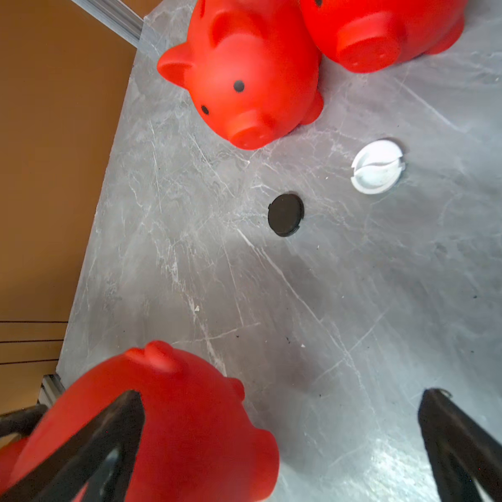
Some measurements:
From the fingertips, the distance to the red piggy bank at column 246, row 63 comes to 18 cm.
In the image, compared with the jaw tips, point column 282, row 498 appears lower.
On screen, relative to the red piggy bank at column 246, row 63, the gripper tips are lower.
